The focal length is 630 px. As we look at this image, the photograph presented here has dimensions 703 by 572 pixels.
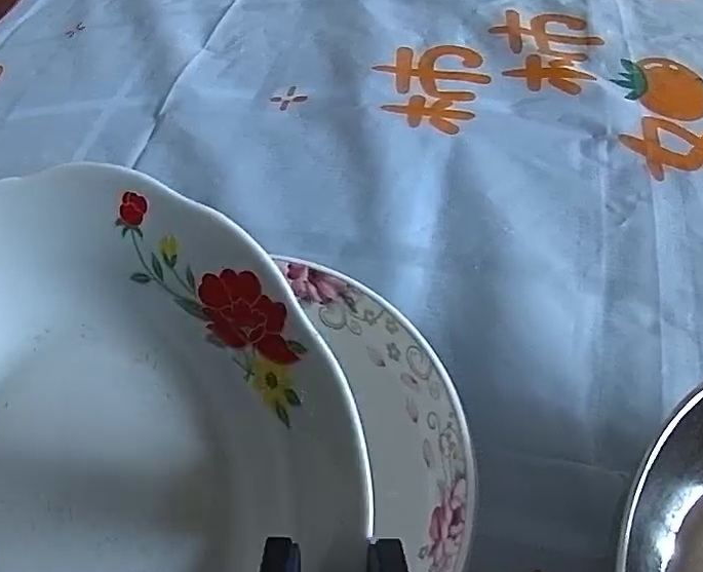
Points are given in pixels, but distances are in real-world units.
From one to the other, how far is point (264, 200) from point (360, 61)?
114 mm

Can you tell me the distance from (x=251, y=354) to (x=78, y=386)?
0.198ft

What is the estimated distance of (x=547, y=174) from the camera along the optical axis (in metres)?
0.281

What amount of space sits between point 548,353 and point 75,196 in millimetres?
172

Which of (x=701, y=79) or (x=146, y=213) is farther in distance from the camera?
(x=701, y=79)

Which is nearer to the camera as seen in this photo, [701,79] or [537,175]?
[537,175]

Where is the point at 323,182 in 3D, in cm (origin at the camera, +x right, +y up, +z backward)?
(-1.3, 4.9, -29.7)

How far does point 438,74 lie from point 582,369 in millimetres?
187

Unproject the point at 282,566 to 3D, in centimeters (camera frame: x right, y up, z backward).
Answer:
(-1.2, -4.8, -10.1)

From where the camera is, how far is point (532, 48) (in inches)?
13.29

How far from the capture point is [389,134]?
1.013 ft

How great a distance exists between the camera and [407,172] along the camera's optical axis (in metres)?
0.292

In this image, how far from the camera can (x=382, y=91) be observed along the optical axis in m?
0.329

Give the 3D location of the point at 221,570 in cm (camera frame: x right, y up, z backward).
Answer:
(-3.3, -7.0, -14.3)

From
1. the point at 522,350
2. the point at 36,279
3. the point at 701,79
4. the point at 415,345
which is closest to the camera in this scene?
the point at 36,279

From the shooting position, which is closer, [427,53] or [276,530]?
[276,530]

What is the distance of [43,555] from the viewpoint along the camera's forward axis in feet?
0.506

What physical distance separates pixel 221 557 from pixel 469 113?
0.808 feet

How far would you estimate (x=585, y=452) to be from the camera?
8.08 inches

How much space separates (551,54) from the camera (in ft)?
1.091

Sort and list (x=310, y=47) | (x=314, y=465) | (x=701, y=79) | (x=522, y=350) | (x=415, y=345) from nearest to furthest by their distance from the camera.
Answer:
(x=314, y=465)
(x=415, y=345)
(x=522, y=350)
(x=701, y=79)
(x=310, y=47)

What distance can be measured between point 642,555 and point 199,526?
116 millimetres

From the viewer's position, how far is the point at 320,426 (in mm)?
128
